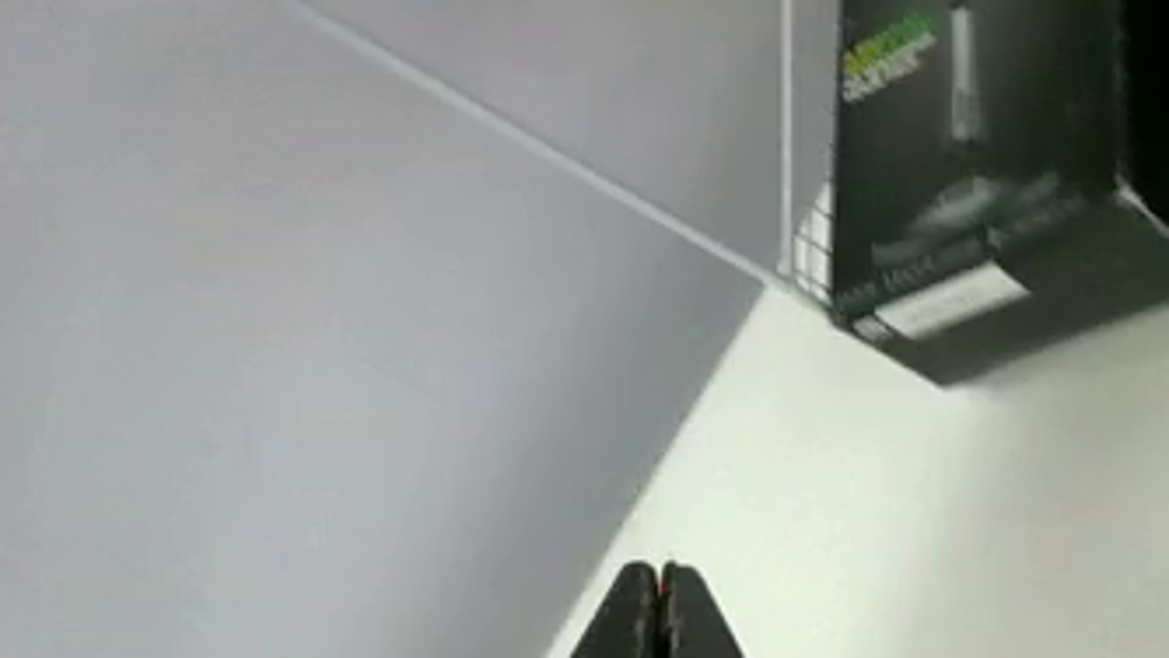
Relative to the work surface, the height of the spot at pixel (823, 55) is 72 mm.
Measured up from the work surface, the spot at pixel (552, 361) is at 37 mm.
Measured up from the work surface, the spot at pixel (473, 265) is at 87 mm.
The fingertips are 226 mm off the work surface.
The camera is 318 mm above the work surface.
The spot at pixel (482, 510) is 30 mm above the work surface.
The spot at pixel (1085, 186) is 69 mm above the work surface.
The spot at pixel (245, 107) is 191 mm above the work surface.
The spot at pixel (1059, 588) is 0 mm above the work surface.
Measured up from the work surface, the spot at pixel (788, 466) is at 0 mm.
